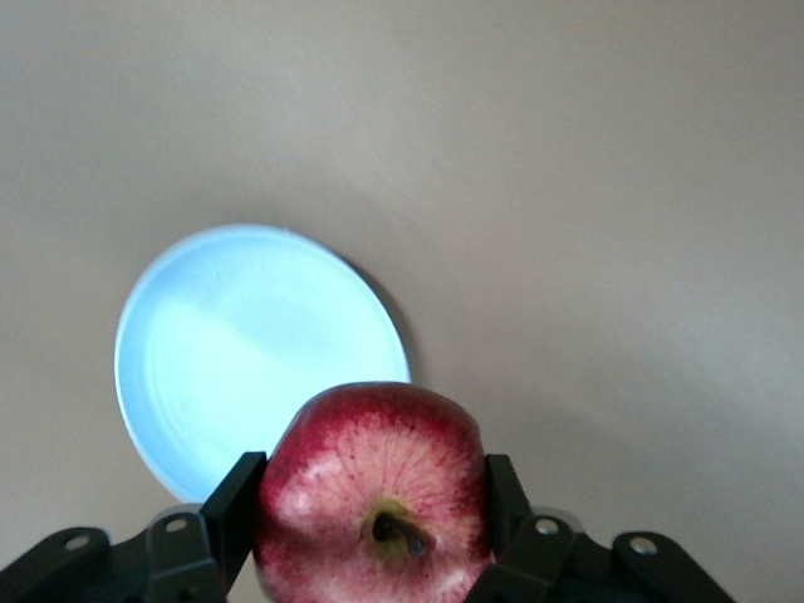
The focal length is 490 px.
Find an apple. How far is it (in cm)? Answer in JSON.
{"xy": [372, 503], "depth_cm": 12.2}
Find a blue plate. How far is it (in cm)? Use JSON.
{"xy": [249, 319], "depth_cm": 32.2}
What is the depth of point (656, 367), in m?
0.29
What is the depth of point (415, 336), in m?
0.31
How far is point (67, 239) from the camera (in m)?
0.34
